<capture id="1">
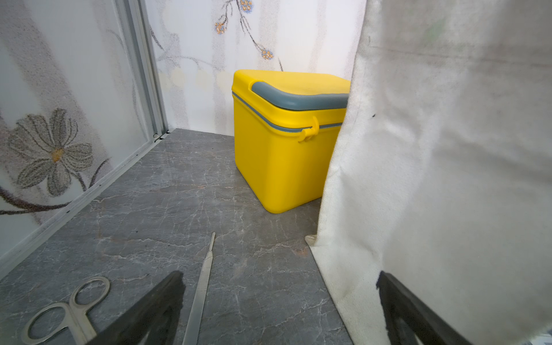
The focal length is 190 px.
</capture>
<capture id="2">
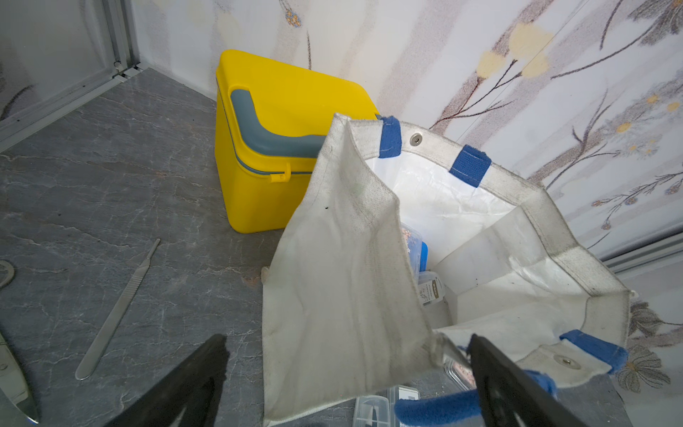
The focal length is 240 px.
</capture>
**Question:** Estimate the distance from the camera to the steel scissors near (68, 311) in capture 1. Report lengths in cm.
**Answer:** I'd estimate 15.7 cm.

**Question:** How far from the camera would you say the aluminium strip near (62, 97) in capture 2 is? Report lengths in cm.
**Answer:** I'd estimate 33.2 cm.

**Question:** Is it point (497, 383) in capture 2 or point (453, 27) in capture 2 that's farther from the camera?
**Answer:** Point (453, 27) in capture 2.

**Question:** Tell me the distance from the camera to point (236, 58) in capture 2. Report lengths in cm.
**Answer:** Close to 26.0 cm.

